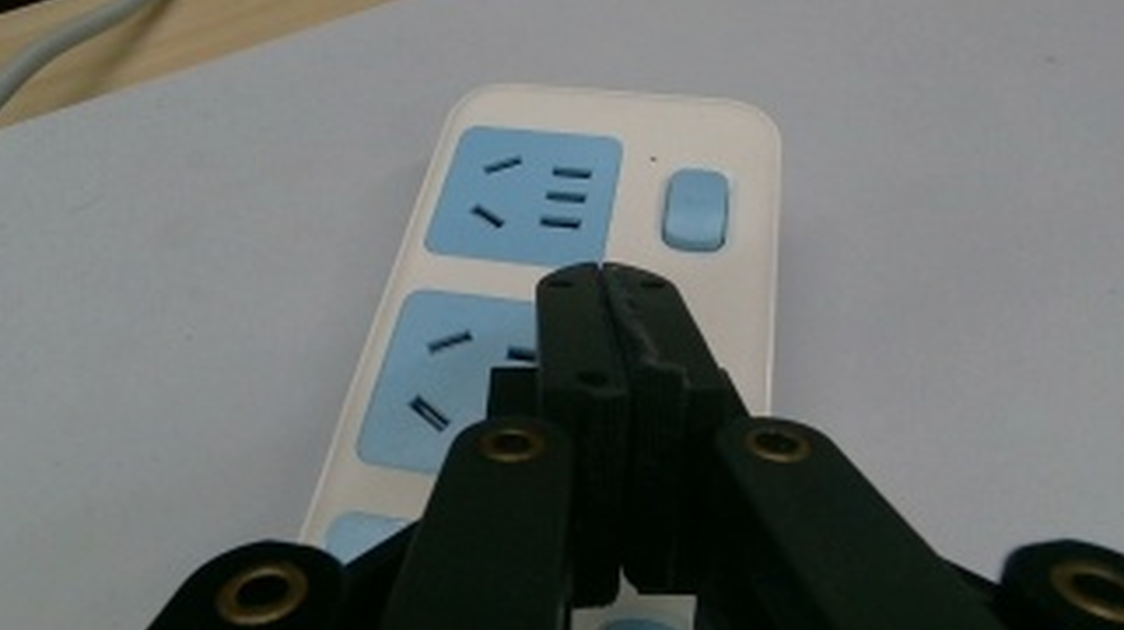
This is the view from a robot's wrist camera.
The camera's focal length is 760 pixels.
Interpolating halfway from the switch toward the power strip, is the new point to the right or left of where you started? left
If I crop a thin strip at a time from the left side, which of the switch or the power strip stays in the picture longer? the switch
